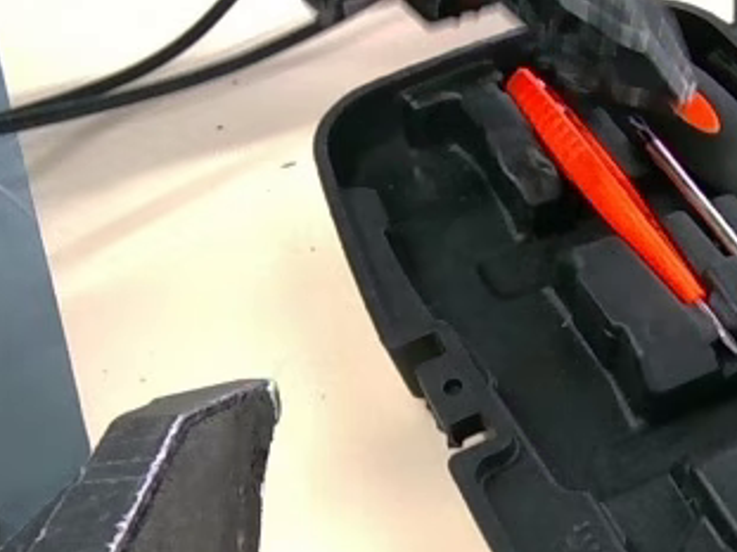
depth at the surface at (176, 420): 7.9 cm
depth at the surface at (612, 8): 24.1 cm
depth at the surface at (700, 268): 24.1 cm
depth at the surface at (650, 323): 23.0 cm
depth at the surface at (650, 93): 24.8 cm
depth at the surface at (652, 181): 27.6 cm
